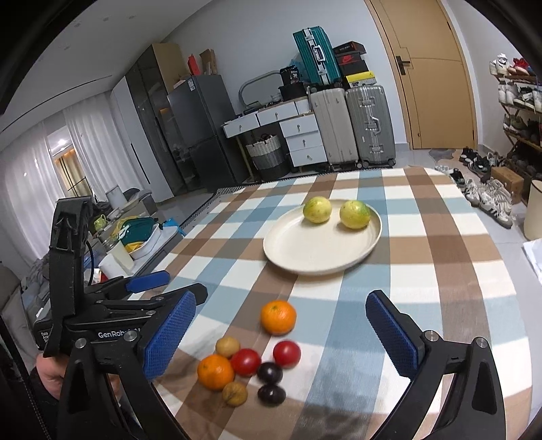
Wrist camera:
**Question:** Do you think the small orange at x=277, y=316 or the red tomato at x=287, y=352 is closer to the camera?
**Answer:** red tomato

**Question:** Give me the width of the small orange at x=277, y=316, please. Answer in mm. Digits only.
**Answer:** 41

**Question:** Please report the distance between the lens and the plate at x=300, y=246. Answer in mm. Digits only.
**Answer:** 355

